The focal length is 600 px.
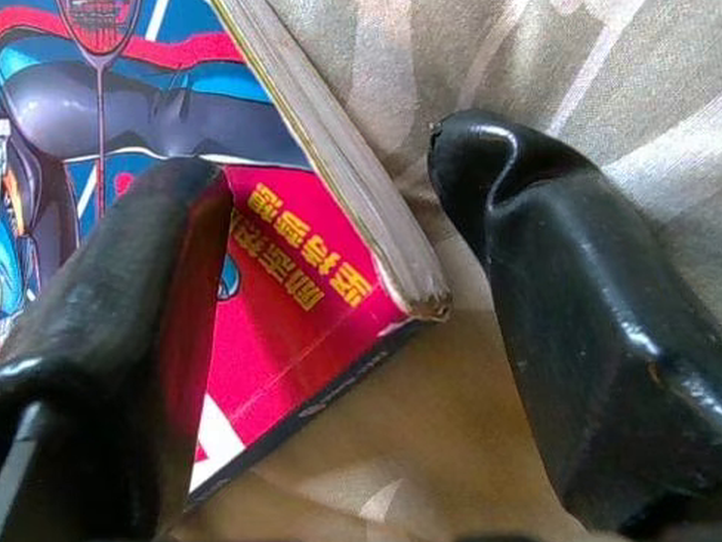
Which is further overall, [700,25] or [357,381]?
[357,381]

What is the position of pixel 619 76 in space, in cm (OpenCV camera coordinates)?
(3.6, -2.7, 8.1)

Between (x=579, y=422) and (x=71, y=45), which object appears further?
(x=71, y=45)

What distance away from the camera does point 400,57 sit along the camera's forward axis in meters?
0.101

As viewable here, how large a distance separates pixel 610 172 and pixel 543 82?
0.68 inches

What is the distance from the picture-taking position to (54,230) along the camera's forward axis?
0.146m

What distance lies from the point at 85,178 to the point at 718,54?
0.126 meters

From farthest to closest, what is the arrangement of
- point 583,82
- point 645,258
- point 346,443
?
point 346,443
point 583,82
point 645,258

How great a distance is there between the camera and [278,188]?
0.100 meters

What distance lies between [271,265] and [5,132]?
0.103 meters

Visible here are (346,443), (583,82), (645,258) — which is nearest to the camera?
(645,258)

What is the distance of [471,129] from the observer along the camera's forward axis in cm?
8.1

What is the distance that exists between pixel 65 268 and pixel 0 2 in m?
0.124

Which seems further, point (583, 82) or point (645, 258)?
point (583, 82)

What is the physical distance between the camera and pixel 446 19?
9.5 cm

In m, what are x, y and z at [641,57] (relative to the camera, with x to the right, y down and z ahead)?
(0.038, -0.029, 0.079)

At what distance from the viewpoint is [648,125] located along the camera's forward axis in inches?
3.15

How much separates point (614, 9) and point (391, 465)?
0.088 m

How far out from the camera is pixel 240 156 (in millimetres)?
104

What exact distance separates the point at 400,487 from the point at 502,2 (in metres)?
0.089

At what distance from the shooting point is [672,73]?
7.7cm

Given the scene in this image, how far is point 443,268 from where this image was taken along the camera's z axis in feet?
0.336

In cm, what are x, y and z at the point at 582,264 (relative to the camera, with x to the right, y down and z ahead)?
(2.3, -0.1, 6.3)
